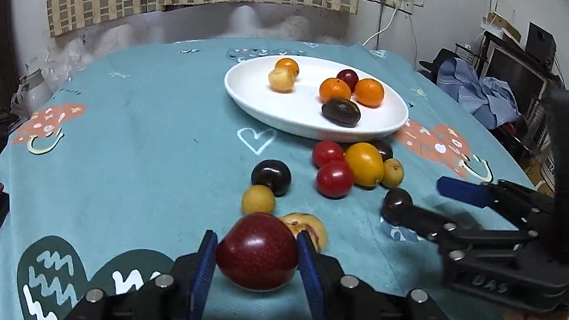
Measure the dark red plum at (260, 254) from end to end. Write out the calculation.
Real size ≈ 3.7 cm
Opposite edges: (236, 284), (285, 223)
Apparent size = sqrt((285 - 236)^2 + (284 - 223)^2) = 78 px
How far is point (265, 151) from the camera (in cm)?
23.5
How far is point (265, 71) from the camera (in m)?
0.365
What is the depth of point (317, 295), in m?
0.075
